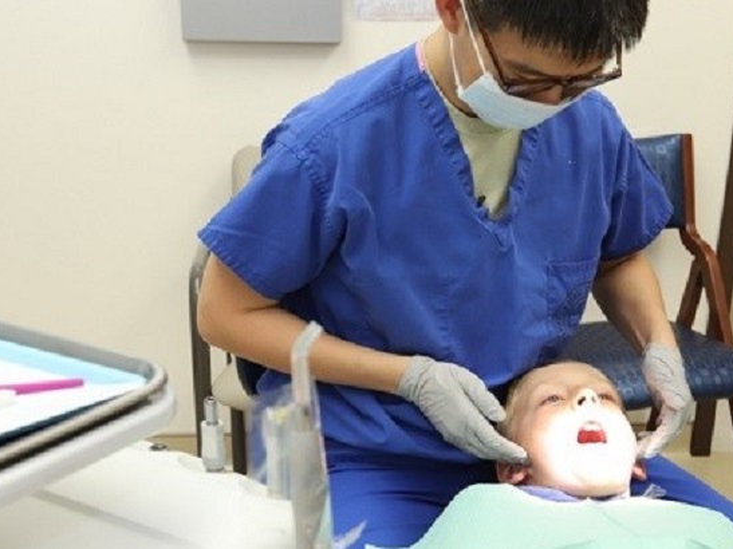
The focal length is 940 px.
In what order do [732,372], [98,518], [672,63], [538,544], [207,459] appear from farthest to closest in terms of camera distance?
[672,63] > [732,372] > [538,544] > [207,459] > [98,518]

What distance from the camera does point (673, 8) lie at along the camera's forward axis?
7.84 ft

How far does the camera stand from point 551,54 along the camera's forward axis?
1.06 m

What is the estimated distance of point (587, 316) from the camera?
2.53 m

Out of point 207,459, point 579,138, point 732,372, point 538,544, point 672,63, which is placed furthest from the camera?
point 672,63

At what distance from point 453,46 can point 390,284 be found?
1.02 feet

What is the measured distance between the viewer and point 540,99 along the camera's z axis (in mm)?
1132

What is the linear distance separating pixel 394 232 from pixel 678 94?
1511 millimetres

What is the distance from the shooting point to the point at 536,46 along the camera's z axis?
41.5 inches

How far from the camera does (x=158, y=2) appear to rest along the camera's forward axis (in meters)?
2.28

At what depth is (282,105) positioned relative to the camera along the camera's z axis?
2.39 metres

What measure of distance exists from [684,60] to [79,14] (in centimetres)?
152

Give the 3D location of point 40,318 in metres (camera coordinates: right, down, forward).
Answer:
(-0.88, 0.12, 2.51)

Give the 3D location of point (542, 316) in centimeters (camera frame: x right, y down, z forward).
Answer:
(24, 6, 130)

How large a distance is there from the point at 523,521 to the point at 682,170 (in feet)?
4.82

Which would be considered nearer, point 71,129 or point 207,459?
point 207,459

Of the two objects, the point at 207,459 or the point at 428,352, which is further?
the point at 428,352

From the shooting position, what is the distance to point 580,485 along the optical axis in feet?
3.99

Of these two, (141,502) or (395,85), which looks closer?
(141,502)

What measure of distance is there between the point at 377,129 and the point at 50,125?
1414 mm

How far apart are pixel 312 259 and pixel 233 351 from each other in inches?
6.5

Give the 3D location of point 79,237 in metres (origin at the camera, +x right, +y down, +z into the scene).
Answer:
(-0.75, -0.10, 2.44)

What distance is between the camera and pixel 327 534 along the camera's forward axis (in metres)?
0.64
